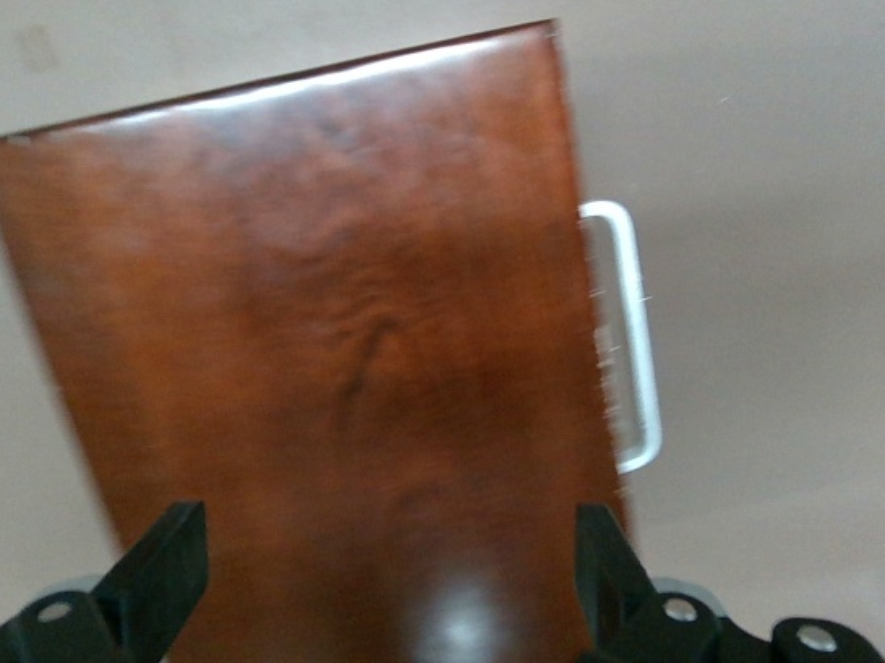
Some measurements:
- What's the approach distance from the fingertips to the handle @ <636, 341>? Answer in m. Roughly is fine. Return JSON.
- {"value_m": 0.36}
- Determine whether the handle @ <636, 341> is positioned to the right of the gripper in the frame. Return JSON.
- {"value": true}
